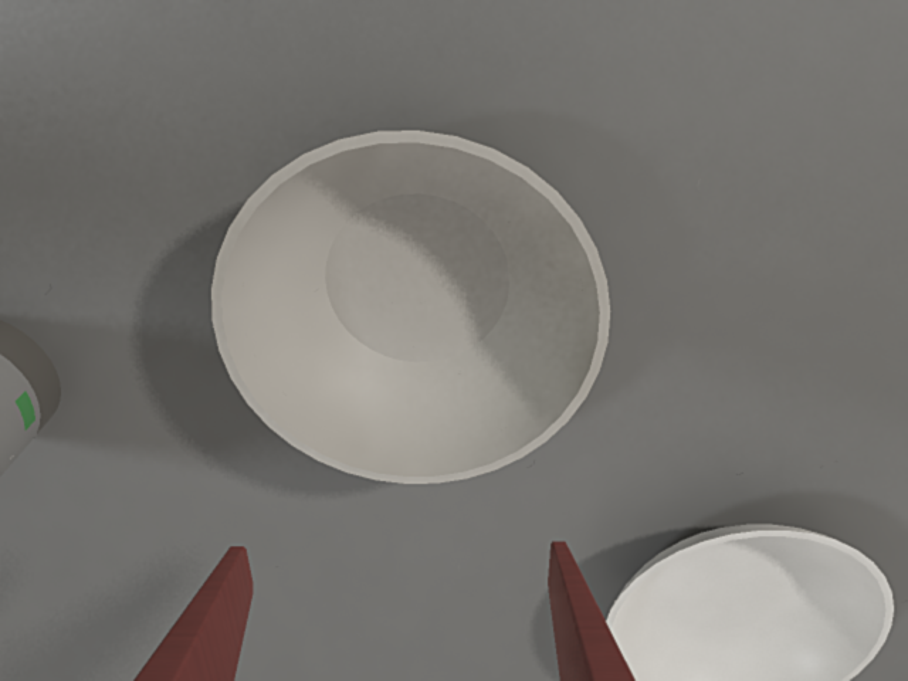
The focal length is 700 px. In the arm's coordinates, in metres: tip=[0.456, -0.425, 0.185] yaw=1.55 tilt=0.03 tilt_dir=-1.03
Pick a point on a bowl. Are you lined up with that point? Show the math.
Bowl: at (410, 307)
Going straight down, the gripper lands at: (426, 311)
Gap right in the image ≈ -0.005 m
Gap up in the image ≈ 0.001 m
Image right, in the arm's axes = (cos(yaw), sin(yaw)) = (cos(1.55), sin(1.55)) = (0.021, 1.000)
Image up, in the arm's axes = (-sin(yaw), cos(yaw)) = (-1.000, 0.021)
Move = gap right × image right + gap up × image up = -0.005 × (0.021, 1.000) + 0.001 × (-1.000, 0.021) = (-0.001, -0.005) m
Goal = tip + move = (0.456, -0.425) + (-0.001, -0.005) = (0.455, -0.430) m
Length of the move = √((-0.001)² + (-0.005)²) = 0.005 m
Lined up (within 0.02 m)? 0.005 < 0.02, so yes
